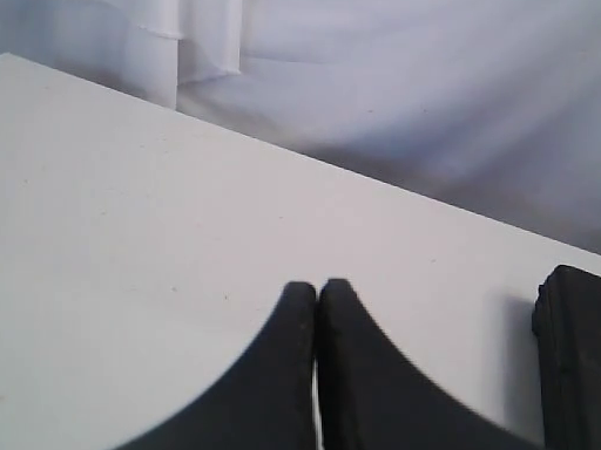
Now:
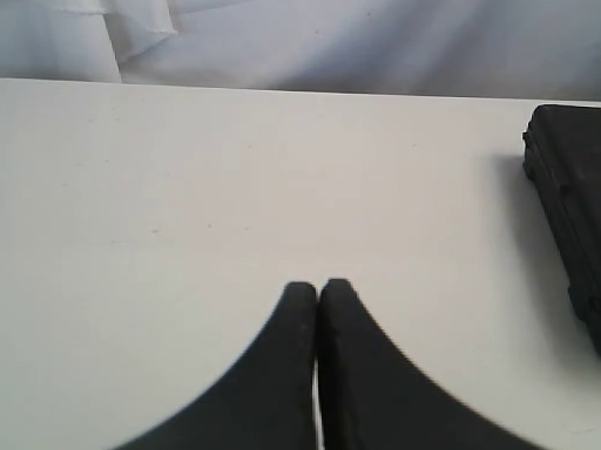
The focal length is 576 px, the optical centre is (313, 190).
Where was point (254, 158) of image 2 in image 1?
[281, 232]
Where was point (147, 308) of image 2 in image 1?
[147, 371]
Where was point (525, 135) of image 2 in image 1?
[541, 287]
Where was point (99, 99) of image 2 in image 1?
[152, 124]
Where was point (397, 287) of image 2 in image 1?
hidden
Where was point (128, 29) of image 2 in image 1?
[196, 58]
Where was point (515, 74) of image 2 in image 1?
[545, 204]
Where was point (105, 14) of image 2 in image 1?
[180, 40]
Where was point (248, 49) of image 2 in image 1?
[301, 108]
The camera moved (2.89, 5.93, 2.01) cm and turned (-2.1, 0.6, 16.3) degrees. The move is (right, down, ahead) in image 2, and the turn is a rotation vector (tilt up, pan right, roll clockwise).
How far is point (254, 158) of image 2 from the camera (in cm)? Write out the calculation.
In image 1: (281, 232)
Lens distortion: small
Without the rotation = (281, 232) rotated by (2.1, -0.6, -16.3) degrees = (285, 219)
Shift in y = 219 - 158 = 61 px
Pixels from centre = 219 - 190 = 29 px
Depth = (focal length · move down - pixels from centre · move ahead) / shift = (576 · 5.93 - 29 · 2.01) / 61 = (3415.68 - 58.29) / 61 = 3357.39 / 61 = 55.0 cm
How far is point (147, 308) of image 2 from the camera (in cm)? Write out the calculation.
In image 1: (147, 371)
Lens distortion: small
Without the rotation = (147, 371) rotated by (2.1, -0.6, -16.3) degrees = (197, 388)
Shift in y = 388 - 308 = 80 px
Pixels from centre = 388 - 190 = 198 px
Depth = (focal length · move down - pixels from centre · move ahead) / shift = (576 · 5.93 - 198 · 2.01) / 80 = (3415.68 - 397.98) / 80 = 3017.7 / 80 = 37.7 cm
